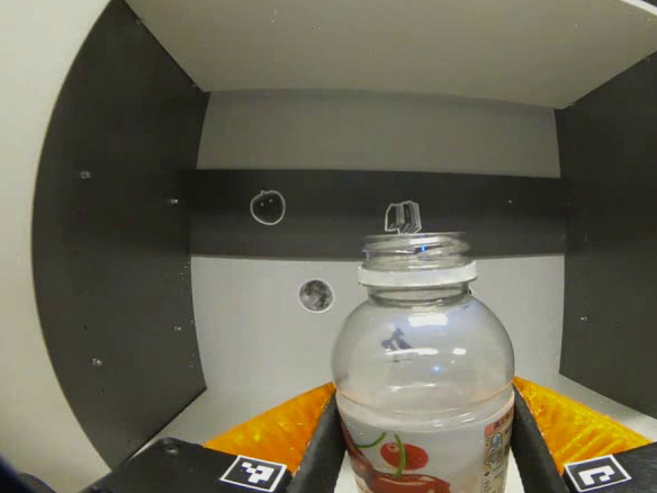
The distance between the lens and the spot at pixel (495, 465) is 9 cm.
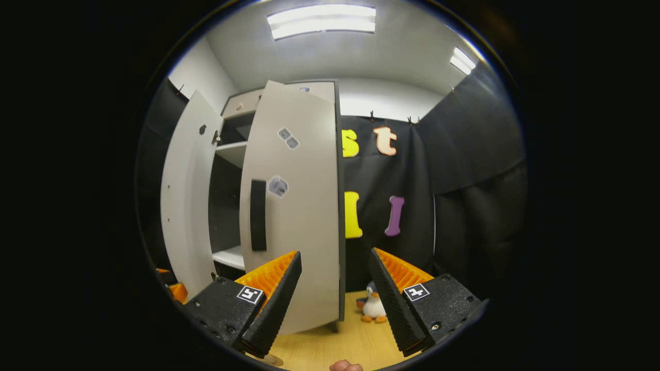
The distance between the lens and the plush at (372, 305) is 42 cm.
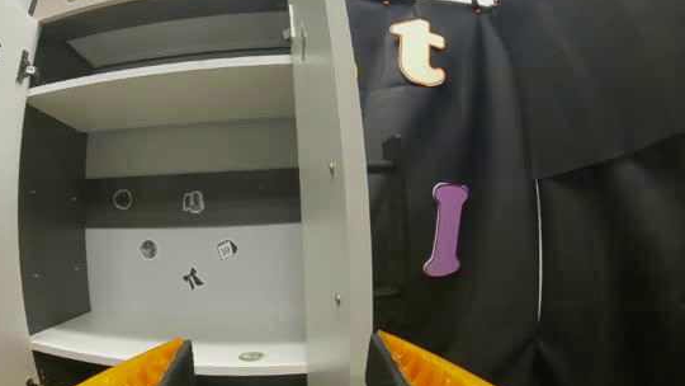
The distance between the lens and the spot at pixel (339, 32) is 24 cm.
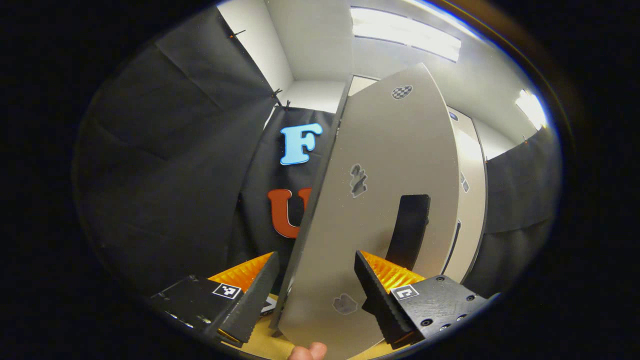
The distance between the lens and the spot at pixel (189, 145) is 49 cm.
